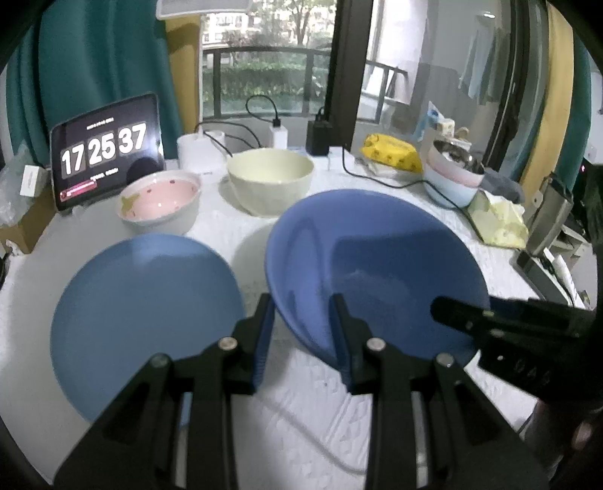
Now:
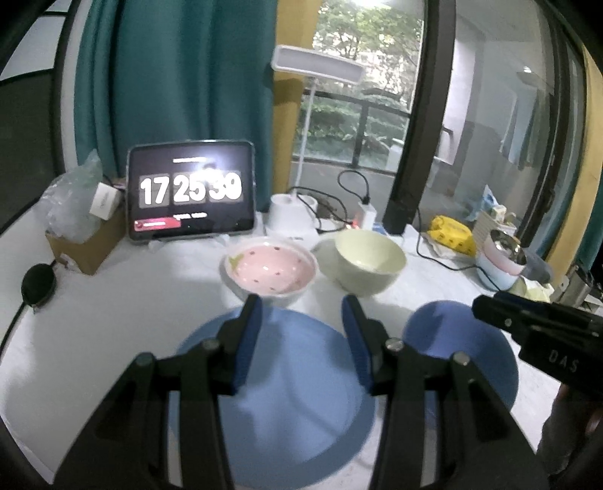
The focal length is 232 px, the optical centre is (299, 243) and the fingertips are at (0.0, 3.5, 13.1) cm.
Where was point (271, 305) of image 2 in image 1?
[149, 232]
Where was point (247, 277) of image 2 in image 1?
[143, 216]
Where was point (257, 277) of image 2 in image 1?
[156, 215]
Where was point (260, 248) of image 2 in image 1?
[156, 184]
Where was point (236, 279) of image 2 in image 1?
[130, 218]
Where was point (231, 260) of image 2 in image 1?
[124, 200]
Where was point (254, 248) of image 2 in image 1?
[150, 186]
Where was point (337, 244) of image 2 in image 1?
[230, 164]
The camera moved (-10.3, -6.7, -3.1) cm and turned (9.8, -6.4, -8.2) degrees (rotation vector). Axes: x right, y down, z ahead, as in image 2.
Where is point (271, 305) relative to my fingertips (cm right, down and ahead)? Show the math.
Match in image 1: (149, 232)
Lens distortion: too large to triangulate
Estimated depth: about 25.9 cm
Right of the camera: about -3.3 cm
Down from the camera: about 7.1 cm
Offset = (right, down, depth) - fingertips = (-3.3, 7.1, 25.9) - (0.0, 3.5, 13.1) = (-3.3, 3.6, 12.8) cm
Between the fingers? no
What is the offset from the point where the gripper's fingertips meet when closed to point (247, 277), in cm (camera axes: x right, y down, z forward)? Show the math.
Match in image 1: (143, 216)
Lens distortion: too large to triangulate
Estimated depth: about 32.6 cm
Right of the camera: about -7.6 cm
Down from the camera: about 5.0 cm
Offset = (right, down, depth) - fingertips = (-7.6, 5.0, 32.6) - (0.0, 3.5, 13.1) = (-7.6, 1.5, 19.5) cm
Between the fingers? no
